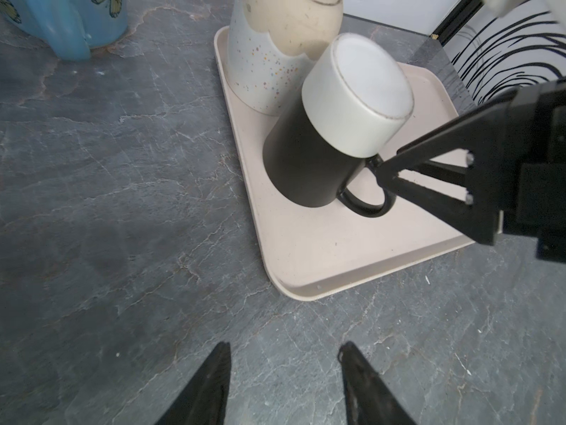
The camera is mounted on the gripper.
(1) Which one is more distant from the lens: the spot at pixel <564, 328> or the speckled mug at <265, 73>?
Solution: The spot at pixel <564, 328>, by depth.
(2) Figure out whether the spot at pixel <195, 198> or the spot at pixel <434, 153> is nearer the camera.
Solution: The spot at pixel <434, 153> sits closer.
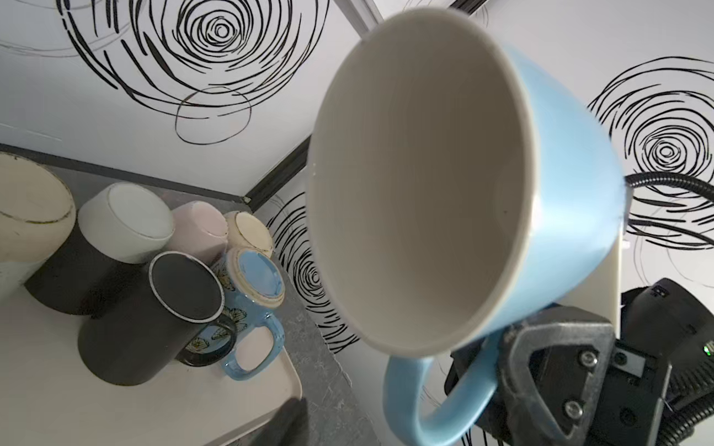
(3) Which one is more distant from the lens: the beige tray at <0, 409> or the spot at pixel <689, 266>?
Solution: The spot at pixel <689, 266>, by depth.
(4) Figure out whether the spot at pixel <56, 216> or the spot at pixel <643, 123> is nearer the camera.
Solution: The spot at pixel <56, 216> sits closer.
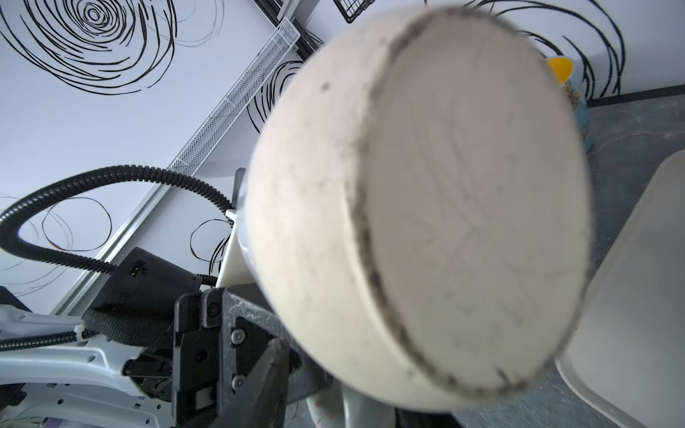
(5) Which one is more distant from the lens: the spot at pixel <77, 247> or the spot at pixel <302, 29>?
Solution: The spot at pixel <302, 29>, by depth.
(6) Figure out whether the spot at pixel <409, 410> or the spot at pixel <514, 22> is nearer the camera.
Solution: The spot at pixel <409, 410> sits closer.
